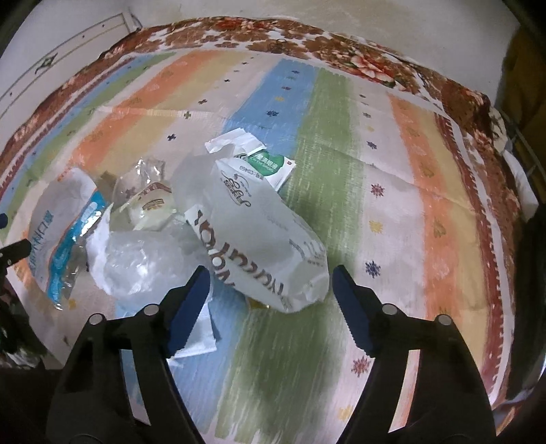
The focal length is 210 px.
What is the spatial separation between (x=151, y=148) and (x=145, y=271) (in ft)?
0.84

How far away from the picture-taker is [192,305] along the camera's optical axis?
0.09 metres

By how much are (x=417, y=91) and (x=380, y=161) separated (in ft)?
1.76

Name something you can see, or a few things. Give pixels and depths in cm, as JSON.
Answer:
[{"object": "green-and-white box", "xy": [273, 164], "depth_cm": 25.0}, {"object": "brown floral blanket", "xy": [306, 37], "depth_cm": 59.9}, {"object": "white printed bag", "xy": [259, 236], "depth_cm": 13.3}]

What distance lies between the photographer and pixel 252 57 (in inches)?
19.72

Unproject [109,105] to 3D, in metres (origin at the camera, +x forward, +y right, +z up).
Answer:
(0.355, -0.409, 0.279)

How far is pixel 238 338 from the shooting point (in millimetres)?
173

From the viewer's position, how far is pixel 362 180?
0.29 m

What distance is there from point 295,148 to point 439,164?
1.137 feet

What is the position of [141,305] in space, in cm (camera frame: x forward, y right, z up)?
(10.7, -8.3, -5.7)

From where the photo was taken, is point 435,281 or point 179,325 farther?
point 435,281

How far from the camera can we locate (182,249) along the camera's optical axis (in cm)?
12.6

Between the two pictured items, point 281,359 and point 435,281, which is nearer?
point 281,359

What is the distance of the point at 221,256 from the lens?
0.12m

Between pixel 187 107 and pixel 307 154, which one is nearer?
pixel 307 154

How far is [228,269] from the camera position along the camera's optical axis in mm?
125

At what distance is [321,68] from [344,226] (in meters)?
0.54

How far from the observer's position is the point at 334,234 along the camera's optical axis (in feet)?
0.80
